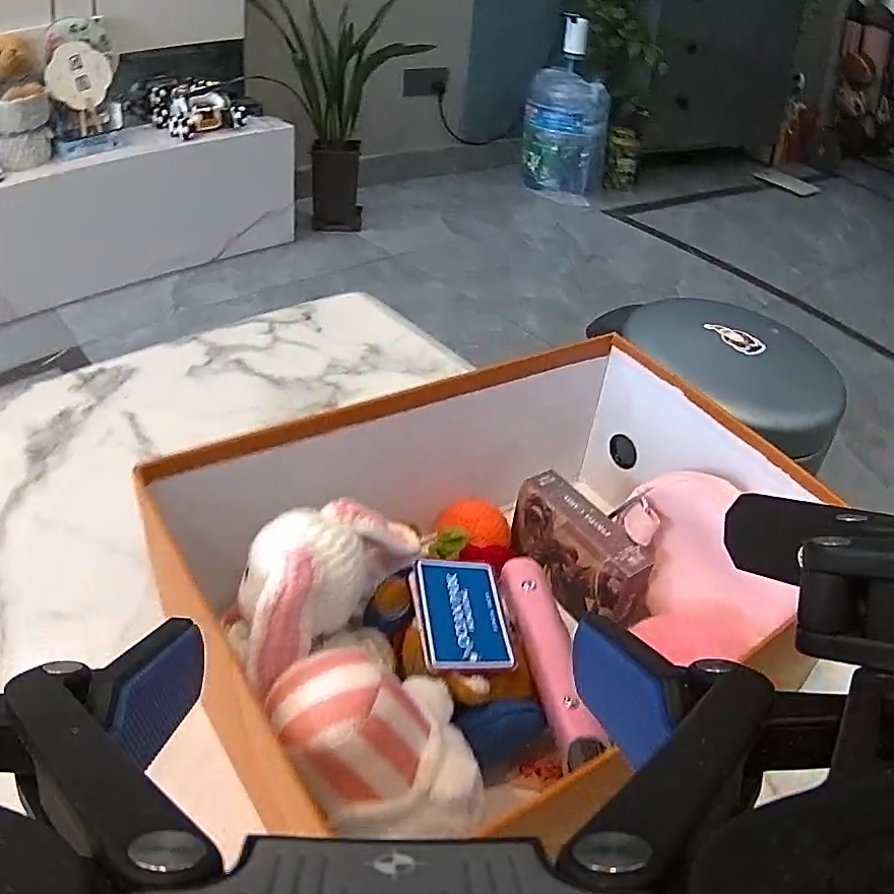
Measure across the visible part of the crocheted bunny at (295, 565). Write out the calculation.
True size ≈ 5.2 cm
Edges: (264, 527), (346, 625)
Apparent size = √((346 − 264)² + (625 − 527)²) = 128 px
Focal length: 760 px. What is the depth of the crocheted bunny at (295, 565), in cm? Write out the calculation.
Depth = focal length × true size / apparent size = 760 × 5.2 / 128 = 30.9 cm
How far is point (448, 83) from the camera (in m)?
2.160
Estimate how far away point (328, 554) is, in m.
0.291
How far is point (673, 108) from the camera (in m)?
2.332
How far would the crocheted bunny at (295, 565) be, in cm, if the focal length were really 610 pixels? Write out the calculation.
Depth = focal length × true size / apparent size = 610 × 5.2 / 128 = 24.8 cm
